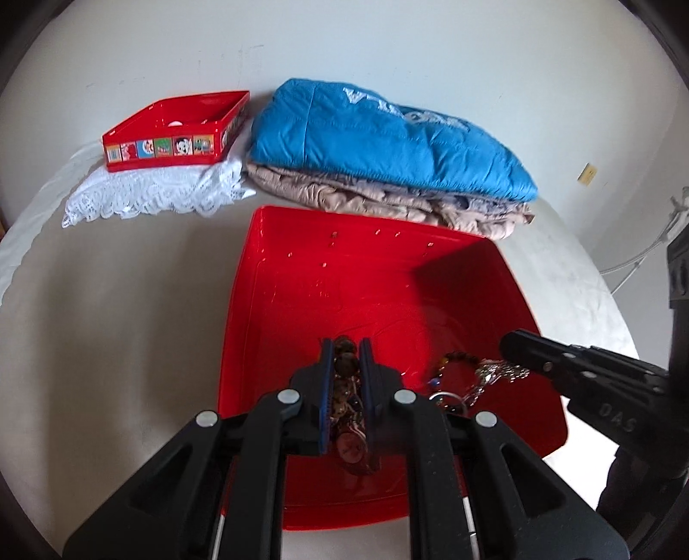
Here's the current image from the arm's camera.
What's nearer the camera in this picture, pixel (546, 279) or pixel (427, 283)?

pixel (427, 283)

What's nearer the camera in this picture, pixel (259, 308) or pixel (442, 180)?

pixel (259, 308)

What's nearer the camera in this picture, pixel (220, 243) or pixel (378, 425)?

pixel (378, 425)

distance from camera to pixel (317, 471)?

15.1 cm

